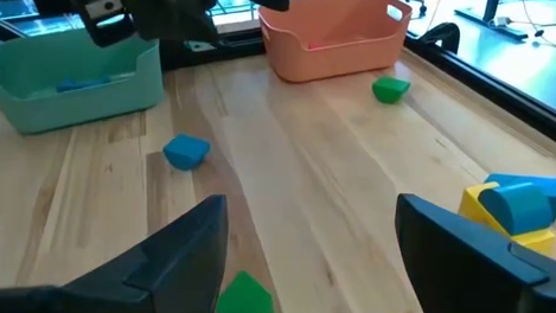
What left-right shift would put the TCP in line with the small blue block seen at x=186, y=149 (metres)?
left 0.104 metres
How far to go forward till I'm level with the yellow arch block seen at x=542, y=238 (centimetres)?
approx. 12.3 centimetres
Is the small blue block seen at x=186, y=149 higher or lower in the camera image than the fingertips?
higher
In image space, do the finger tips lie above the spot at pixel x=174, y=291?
yep
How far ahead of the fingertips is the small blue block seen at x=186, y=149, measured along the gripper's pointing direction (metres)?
approx. 0.259 metres
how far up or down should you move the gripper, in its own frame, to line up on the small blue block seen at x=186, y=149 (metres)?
down 0.084 metres
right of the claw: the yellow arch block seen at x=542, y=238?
yep
